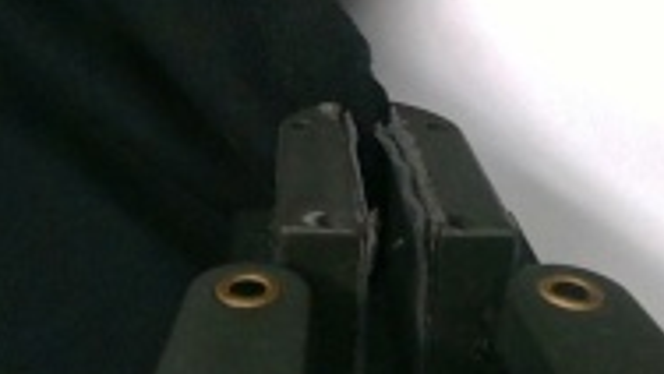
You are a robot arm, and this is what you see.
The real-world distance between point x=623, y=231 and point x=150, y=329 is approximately eleven centimetres.
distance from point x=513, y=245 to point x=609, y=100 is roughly thirteen centimetres
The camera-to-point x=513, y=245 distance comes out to eight centimetres.
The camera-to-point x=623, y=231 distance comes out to eighteen centimetres.
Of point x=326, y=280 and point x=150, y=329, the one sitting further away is point x=150, y=329.
